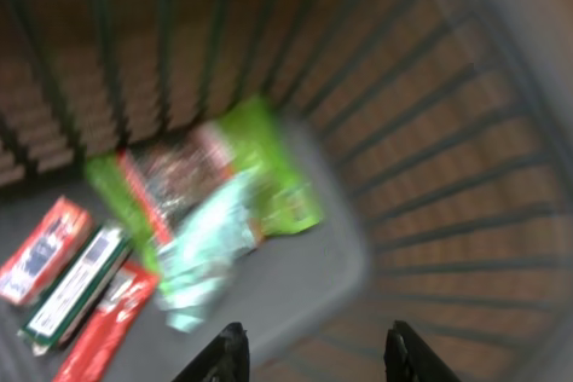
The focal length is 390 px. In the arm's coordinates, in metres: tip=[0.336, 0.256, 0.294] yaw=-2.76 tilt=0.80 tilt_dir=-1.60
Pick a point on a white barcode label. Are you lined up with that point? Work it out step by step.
White barcode label: at (46, 322)
Going straight down, the gripper lands at: (196, 318)
Gap right in the picture ~ -0.108 m
Gap up in the picture ~ -0.003 m
Picture right, in the arm's axes = (cos(yaw), sin(yaw)) = (cos(-2.76), sin(-2.76)) = (-0.928, -0.372)
Picture up, in the arm's axes = (-sin(yaw), cos(yaw)) = (0.372, -0.928)
Move = gap right * picture right + gap up * picture up = -0.108 * (-0.928, -0.372) + (-0.003) * (0.372, -0.928) = (0.099, 0.043) m
Goal = tip + move = (0.336, 0.256) + (0.099, 0.043) = (0.435, 0.299) m
Length of the move = sqrt(0.099**2 + 0.043**2) = 0.108 m
Lined up (within 0.02 m)? 0.108 >= 0.02, so no
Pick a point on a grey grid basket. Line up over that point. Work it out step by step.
Grey grid basket: at (81, 69)
Going straight down, the gripper lands at: (196, 318)
Gap right in the picture ~ -0.094 m
Gap up in the picture ~ 0.148 m
Picture right, in the arm's axes = (cos(yaw), sin(yaw)) = (cos(-2.76), sin(-2.76)) = (-0.928, -0.372)
Picture up, in the arm's axes = (-sin(yaw), cos(yaw)) = (0.372, -0.928)
Move = gap right * picture right + gap up * picture up = -0.094 * (-0.928, -0.372) + 0.148 * (0.372, -0.928) = (0.142, -0.102) m
Goal = tip + move = (0.336, 0.256) + (0.142, -0.102) = (0.478, 0.154) m
Length of the move = sqrt(0.142**2 + (-0.102)**2) = 0.175 m
Lined up before moving (within 0.02 m)? 0.175 >= 0.02, so no
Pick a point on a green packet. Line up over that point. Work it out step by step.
Green packet: at (73, 293)
Going straight down, the gripper lands at: (196, 318)
Gap right in the picture ~ -0.094 m
Gap up in the picture ~ 0.018 m
Picture right, in the arm's axes = (cos(yaw), sin(yaw)) = (cos(-2.76), sin(-2.76)) = (-0.928, -0.372)
Picture up, in the arm's axes = (-sin(yaw), cos(yaw)) = (0.372, -0.928)
Move = gap right * picture right + gap up * picture up = -0.094 * (-0.928, -0.372) + 0.018 * (0.372, -0.928) = (0.094, 0.018) m
Goal = tip + move = (0.336, 0.256) + (0.094, 0.018) = (0.430, 0.274) m
Length of the move = sqrt(0.094**2 + 0.018**2) = 0.096 m
Lined up before moving (within 0.02 m)? 0.096 >= 0.02, so no
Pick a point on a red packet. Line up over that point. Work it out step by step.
Red packet: at (132, 287)
Going straight down, the gripper lands at: (196, 318)
Gap right in the picture ~ -0.055 m
Gap up in the picture ~ 0.025 m
Picture right, in the arm's axes = (cos(yaw), sin(yaw)) = (cos(-2.76), sin(-2.76)) = (-0.928, -0.372)
Picture up, in the arm's axes = (-sin(yaw), cos(yaw)) = (0.372, -0.928)
Move = gap right * picture right + gap up * picture up = -0.055 * (-0.928, -0.372) + 0.025 * (0.372, -0.928) = (0.060, -0.003) m
Goal = tip + move = (0.336, 0.256) + (0.060, -0.003) = (0.396, 0.253) m
Length of the move = sqrt(0.060**2 + (-0.003)**2) = 0.060 m
Lined up before moving (within 0.02 m)? 0.060 >= 0.02, so no
